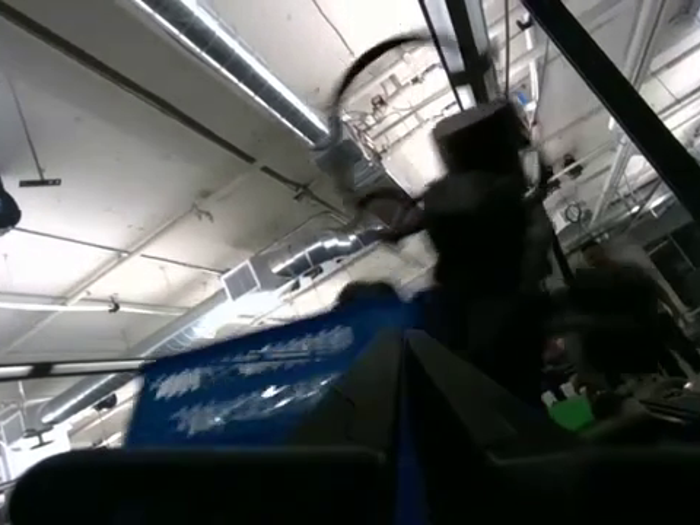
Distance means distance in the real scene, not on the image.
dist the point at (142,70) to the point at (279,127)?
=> about 87 cm
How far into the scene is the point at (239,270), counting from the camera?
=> about 399 cm
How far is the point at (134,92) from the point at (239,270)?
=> about 195 cm
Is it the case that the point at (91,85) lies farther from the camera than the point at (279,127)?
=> nope
